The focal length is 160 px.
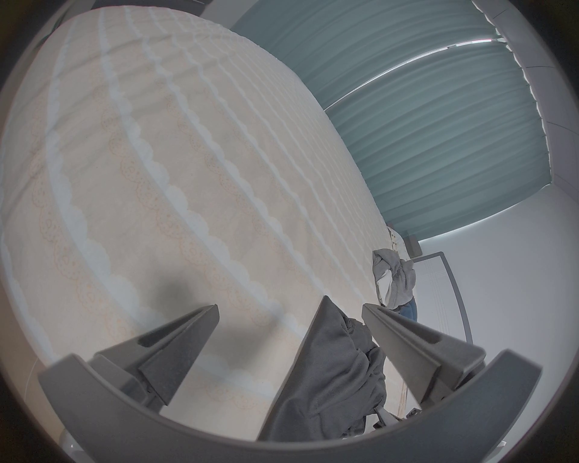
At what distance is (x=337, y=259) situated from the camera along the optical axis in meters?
0.301

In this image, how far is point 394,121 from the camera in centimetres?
103.2

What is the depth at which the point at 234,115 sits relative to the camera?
0.199m

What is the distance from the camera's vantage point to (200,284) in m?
0.110

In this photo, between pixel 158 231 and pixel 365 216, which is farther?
pixel 365 216

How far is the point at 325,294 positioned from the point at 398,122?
160.1 centimetres

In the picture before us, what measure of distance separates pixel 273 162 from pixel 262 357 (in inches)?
10.08

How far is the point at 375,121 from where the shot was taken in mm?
1107

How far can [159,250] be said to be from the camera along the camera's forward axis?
0.307ft

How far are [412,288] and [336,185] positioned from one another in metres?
0.475

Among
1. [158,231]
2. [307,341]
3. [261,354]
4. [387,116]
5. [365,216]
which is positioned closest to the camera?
[158,231]

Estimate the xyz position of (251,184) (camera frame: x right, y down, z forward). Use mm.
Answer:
(-46, -59, 188)

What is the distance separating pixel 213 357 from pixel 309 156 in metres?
0.410

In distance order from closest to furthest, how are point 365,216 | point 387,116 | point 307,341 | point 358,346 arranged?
point 307,341, point 358,346, point 365,216, point 387,116

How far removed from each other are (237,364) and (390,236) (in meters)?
1.440

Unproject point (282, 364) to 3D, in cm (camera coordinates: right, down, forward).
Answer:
(-0.7, 14.2, 13.6)

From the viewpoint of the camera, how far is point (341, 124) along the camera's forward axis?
1246 millimetres

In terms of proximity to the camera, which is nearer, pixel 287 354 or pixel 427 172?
pixel 287 354

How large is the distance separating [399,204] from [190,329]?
1.840 meters

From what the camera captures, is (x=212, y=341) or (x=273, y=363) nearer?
(x=212, y=341)

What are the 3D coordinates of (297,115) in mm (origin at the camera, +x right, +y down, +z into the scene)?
(26, -363, 420)

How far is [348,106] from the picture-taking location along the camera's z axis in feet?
3.681

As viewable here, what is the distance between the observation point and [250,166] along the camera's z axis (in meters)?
0.195
